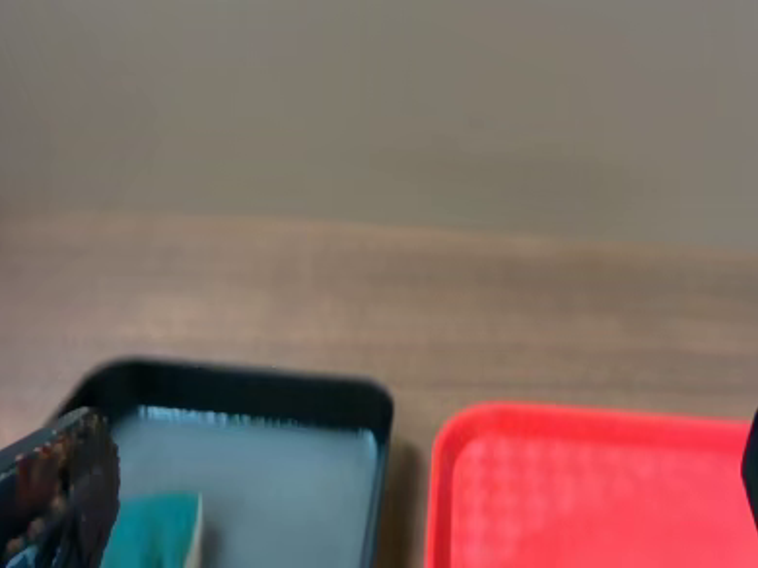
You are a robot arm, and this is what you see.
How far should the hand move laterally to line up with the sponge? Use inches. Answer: Best guess: 5.1 inches left.
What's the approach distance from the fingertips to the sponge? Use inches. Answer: Around 5.1 inches forward.
